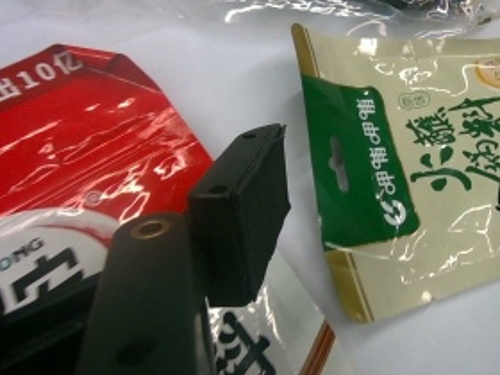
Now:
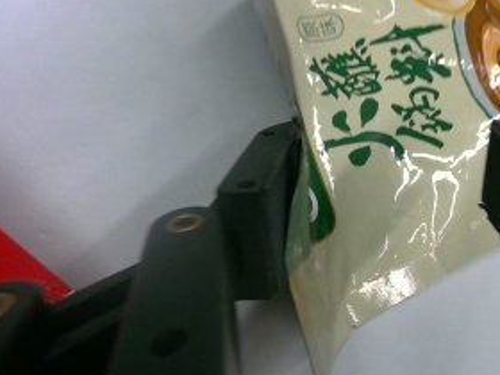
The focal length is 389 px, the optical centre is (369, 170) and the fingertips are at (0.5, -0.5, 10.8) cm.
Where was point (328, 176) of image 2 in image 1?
[415, 195]
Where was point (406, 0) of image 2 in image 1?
[475, 82]
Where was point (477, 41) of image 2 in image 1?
out of view
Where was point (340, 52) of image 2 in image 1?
[427, 115]
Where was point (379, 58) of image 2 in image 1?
[454, 119]
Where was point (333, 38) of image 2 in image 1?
[422, 106]
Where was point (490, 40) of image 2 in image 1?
out of view
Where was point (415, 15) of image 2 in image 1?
[481, 91]
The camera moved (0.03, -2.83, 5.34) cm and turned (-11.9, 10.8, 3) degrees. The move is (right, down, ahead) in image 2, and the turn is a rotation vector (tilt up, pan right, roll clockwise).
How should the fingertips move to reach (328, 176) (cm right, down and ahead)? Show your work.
In image 1: (415, 195)
Lens distortion: small
With the camera's turn undone = (415, 195) rotated by (11.9, -10.8, -3) degrees = (340, 113)
Disparity in y = 113 - 176 = -63 px
Pixels from centre = 113 - 170 = -57 px
Depth = (focal length * move down - pixels from centre * move ahead) / disparity = (389 * (-2.83) - (-57) * 5.34) / (-63) = (-1100.87 - (-304.38)) / (-63) = -796.49 / (-63) = 12.6 cm
Right of the camera = (x - centre x) * depth / focal length = (328 - 369) * 12.6 / 389 = -1.3 cm
Down from the camera = (y - centre y) * depth / focal length = (176 - 170) * 12.6 / 389 = 0.2 cm
Offset = (right, down, depth) - fingertips = (-1.3, 0.2, 12.6) - (0.5, -0.5, 10.8) = (-1.8, 0.7, 1.8) cm
Is that point where the fingertips would close? no
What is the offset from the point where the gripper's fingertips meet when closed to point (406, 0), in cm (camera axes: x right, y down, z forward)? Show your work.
In image 1: (475, 82)
Lens distortion: small
With the camera's turn undone = (475, 82) rotated by (11.9, -10.8, -3) degrees = (397, -8)
Disparity in x = 397 - 406 = -9 px, too small to triangulate
Depth ≈ 14.2 cm
Right of the camera = (x - centre x) * depth / focal length = (406 - 369) * 14.2 / 389 = 1.4 cm
Down from the camera = (y - centre y) * depth / focal length = (0 - 170) * 14.2 / 389 = -6.2 cm
Offset = (right, down, depth) - fingertips = (1.4, -6.2, 14.2) - (0.5, -0.5, 10.8) = (0.9, -5.7, 3.4) cm
Is that point where the fingertips would close? no
